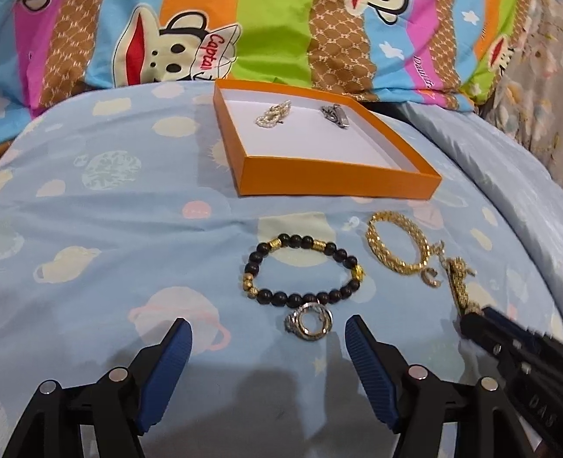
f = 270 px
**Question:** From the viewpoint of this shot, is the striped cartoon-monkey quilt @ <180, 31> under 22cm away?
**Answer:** Nope

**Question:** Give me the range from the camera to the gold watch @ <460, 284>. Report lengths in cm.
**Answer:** I'd estimate 17.6cm.

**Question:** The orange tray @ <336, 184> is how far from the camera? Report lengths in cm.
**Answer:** 20.3cm from the camera.

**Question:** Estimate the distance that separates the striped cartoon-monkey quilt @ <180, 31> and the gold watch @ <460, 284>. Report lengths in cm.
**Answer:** They're about 49.8cm apart.

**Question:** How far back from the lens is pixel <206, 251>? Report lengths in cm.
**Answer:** Roughly 15.0cm from the viewpoint.

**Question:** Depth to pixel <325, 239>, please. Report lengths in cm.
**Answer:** Roughly 17.7cm.

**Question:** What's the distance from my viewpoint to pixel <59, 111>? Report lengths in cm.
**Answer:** The depth is 24.1cm.

